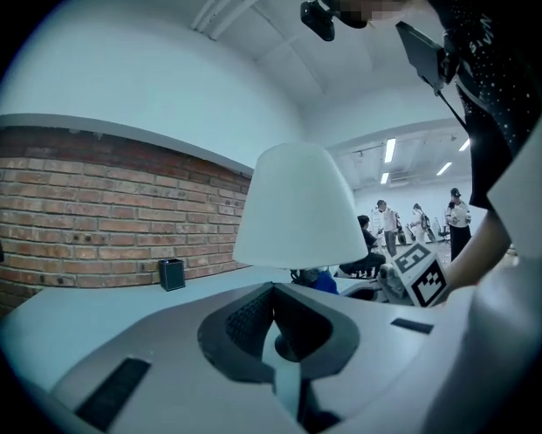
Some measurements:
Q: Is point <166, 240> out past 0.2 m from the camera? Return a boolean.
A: true
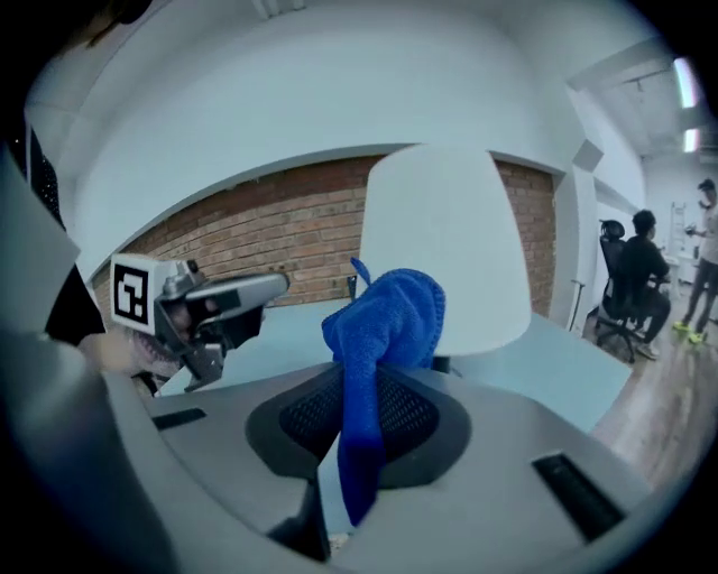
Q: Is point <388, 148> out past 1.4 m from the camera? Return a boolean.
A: false
